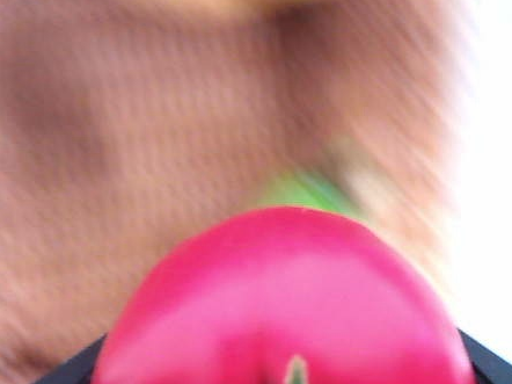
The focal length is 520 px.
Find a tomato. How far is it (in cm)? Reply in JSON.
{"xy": [282, 349], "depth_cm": 7.6}
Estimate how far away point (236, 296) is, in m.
0.080
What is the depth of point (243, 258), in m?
0.085
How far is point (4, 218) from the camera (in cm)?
19.6
